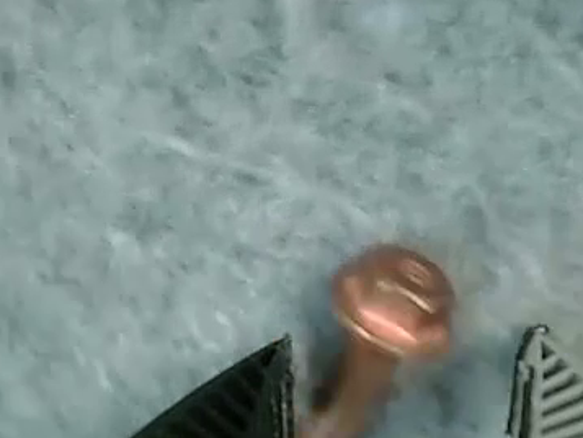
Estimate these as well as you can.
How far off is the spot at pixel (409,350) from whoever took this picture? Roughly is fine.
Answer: Close to 117 mm.
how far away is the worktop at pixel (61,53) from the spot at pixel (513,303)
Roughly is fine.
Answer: The distance is about 80 mm.
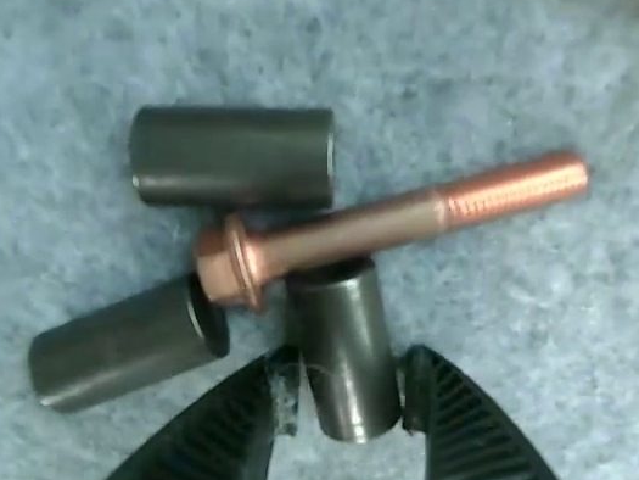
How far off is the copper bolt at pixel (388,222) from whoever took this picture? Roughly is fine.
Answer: Close to 101 mm.
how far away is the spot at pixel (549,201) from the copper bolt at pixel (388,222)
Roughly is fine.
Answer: The distance is about 32 mm.
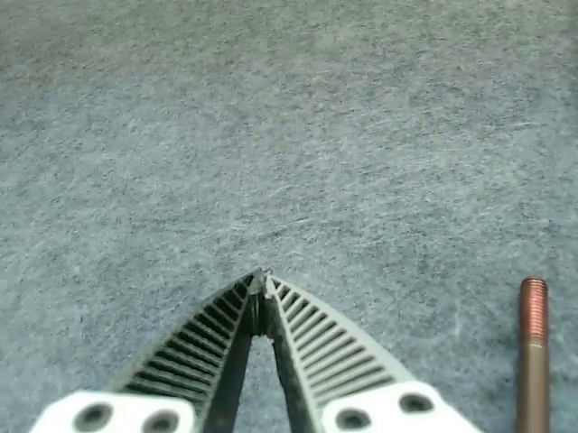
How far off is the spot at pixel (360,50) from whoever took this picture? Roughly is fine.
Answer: Close to 280 mm.
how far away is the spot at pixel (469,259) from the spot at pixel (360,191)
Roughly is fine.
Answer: The distance is about 63 mm.
